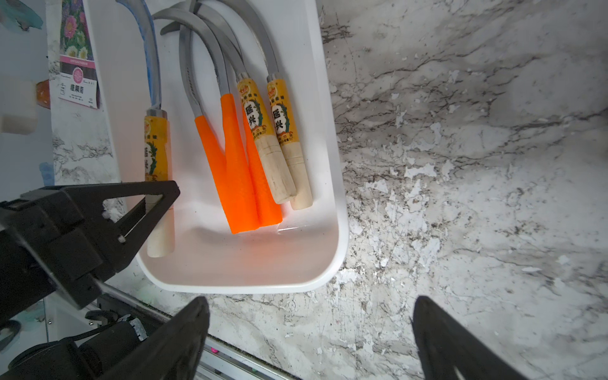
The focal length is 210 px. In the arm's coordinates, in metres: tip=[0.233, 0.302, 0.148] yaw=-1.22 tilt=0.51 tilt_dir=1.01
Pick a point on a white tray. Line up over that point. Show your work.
White tray: pixel (288, 257)
Going straight down, the gripper lands at: (336, 254)
Error right in the picture: about -0.057 m
Error up in the picture: about -0.024 m
Picture right, in the arm's axes = (cos(yaw), sin(yaw)) = (cos(-1.22), sin(-1.22)) = (0.344, -0.939)
Picture up, in the arm's axes = (-sin(yaw), cos(yaw)) = (0.939, 0.344)
Move = error right * picture right + error up * picture up = -0.057 * (0.344, -0.939) + (-0.024) * (0.939, 0.344) = (-0.042, 0.045) m
New position = tip + move = (0.233, 0.302) + (-0.042, 0.045) = (0.191, 0.347) m
Length of the move = sqrt((-0.042)^2 + 0.045^2) = 0.062 m
Lined up before moving (within 0.02 m)? 0.062 >= 0.02, so no
